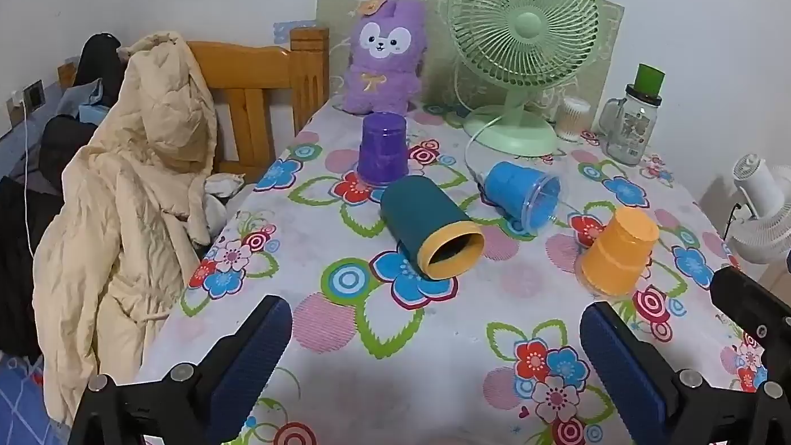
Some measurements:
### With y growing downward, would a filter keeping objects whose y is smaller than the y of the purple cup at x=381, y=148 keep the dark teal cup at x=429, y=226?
no

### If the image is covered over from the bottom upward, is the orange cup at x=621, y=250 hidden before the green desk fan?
yes

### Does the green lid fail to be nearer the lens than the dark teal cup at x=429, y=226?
yes

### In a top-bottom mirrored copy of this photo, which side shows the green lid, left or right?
right

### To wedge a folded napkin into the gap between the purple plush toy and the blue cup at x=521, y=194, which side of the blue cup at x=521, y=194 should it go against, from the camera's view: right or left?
left

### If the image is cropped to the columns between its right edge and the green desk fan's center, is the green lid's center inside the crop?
yes

